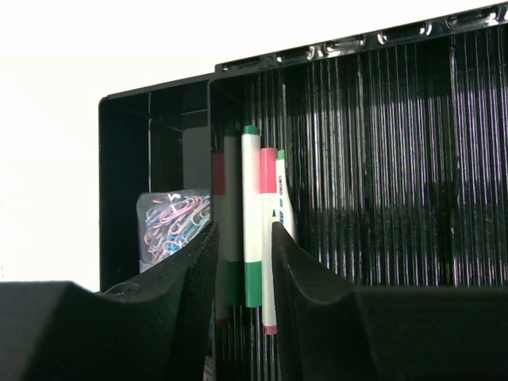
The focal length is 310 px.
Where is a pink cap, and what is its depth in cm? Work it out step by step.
Position in the image: (268, 154)
Opposite edges: (267, 192), (269, 148)
Span in pixels = sqrt((269 - 267)^2 + (192 - 148)^2) = 44 px
Real span ≈ 2.9 cm
Depth = focal length * real span / span in pixels = 310 * 2.9 / 44 = 20.4 cm
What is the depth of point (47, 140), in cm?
30.9
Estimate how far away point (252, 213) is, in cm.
20.8
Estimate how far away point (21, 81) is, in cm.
32.7
